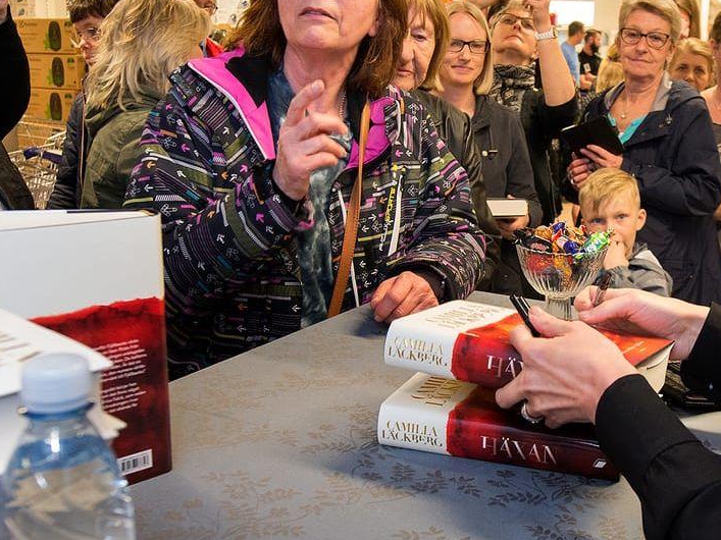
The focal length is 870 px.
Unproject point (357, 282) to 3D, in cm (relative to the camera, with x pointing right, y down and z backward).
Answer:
(0, 3, -186)

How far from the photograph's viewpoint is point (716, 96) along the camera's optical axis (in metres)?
3.69

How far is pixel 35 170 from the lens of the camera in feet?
13.1

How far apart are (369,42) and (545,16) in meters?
2.19

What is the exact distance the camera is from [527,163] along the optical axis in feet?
11.7

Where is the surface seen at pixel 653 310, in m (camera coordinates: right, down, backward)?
(0.44, 0.06, -1.29)

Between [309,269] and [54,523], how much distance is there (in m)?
1.19

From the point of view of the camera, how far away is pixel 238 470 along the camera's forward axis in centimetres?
108

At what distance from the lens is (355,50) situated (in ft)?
6.55

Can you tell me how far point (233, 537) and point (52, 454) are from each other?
0.38 metres

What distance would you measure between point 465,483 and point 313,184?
34.3 inches

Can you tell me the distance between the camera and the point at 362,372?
140 centimetres

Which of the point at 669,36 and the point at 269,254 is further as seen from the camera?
the point at 669,36

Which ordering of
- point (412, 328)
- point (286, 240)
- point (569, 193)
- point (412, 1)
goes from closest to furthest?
point (412, 328), point (286, 240), point (412, 1), point (569, 193)

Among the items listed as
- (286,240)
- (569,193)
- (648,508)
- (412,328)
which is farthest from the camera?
(569,193)

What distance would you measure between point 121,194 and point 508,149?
60.1 inches

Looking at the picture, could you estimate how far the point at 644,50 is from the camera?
3334 millimetres

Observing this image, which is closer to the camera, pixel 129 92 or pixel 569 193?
pixel 129 92

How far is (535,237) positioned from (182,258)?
2.07 feet

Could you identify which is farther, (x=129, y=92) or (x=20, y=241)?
(x=129, y=92)

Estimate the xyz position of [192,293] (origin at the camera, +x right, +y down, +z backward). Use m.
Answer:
(-0.30, 0.04, -1.66)

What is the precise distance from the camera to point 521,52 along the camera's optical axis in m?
4.19

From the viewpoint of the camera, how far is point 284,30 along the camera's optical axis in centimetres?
189
